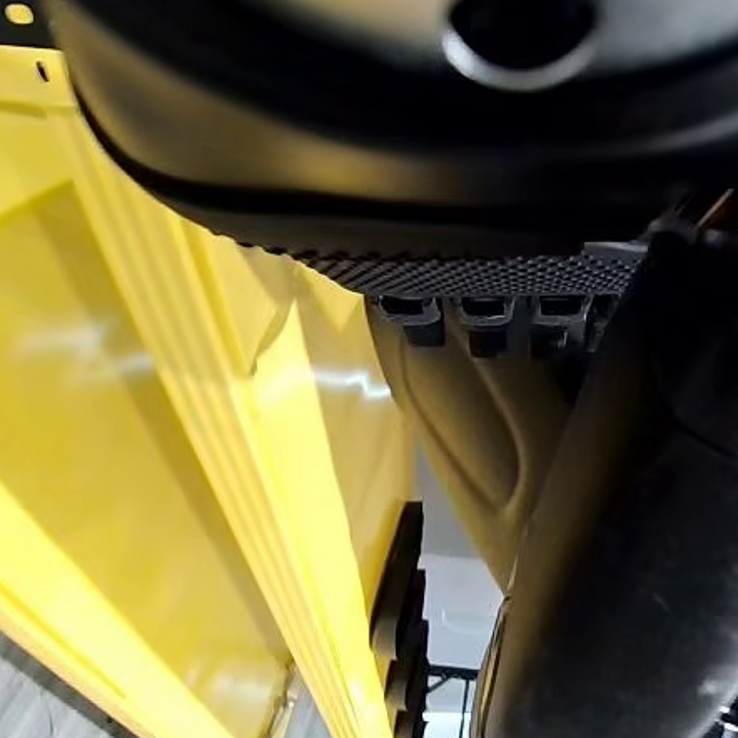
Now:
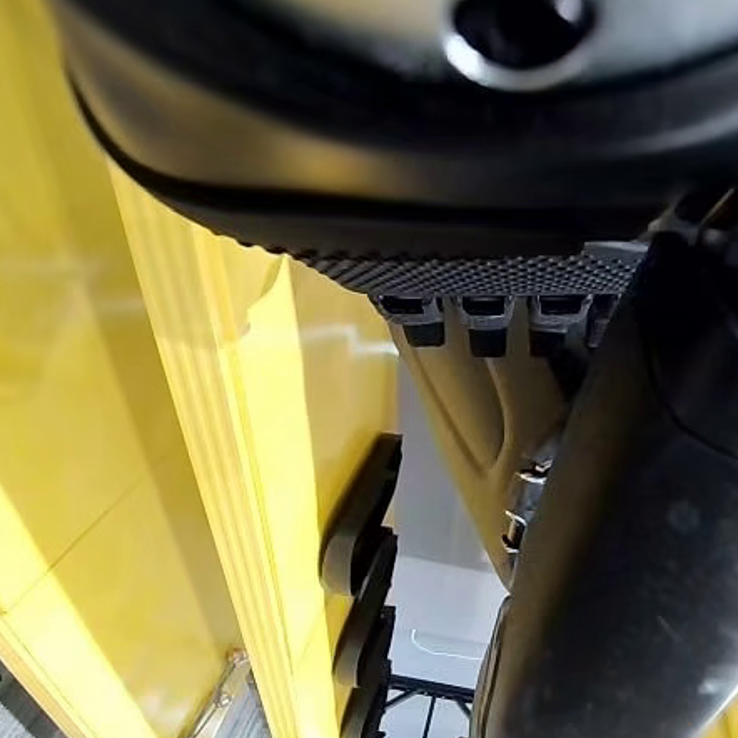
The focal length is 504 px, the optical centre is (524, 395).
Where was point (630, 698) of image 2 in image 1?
on the gripper
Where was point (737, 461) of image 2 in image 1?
on the gripper
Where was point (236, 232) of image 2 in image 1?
on the gripper
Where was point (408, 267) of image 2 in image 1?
on the gripper
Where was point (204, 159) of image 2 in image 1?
on the gripper
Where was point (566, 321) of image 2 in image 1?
on the gripper
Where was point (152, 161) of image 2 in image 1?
on the gripper
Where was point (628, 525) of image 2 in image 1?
on the gripper
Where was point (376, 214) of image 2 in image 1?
on the gripper
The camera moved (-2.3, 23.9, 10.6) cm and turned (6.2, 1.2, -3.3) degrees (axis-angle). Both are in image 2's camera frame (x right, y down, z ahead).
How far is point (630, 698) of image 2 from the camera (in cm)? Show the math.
In image 1: it moves with the camera, so can't triangulate
Estimated depth ≈ 8.5 cm
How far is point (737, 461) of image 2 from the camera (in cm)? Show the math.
In image 1: it moves with the camera, so can't triangulate
Estimated depth ≈ 6.3 cm
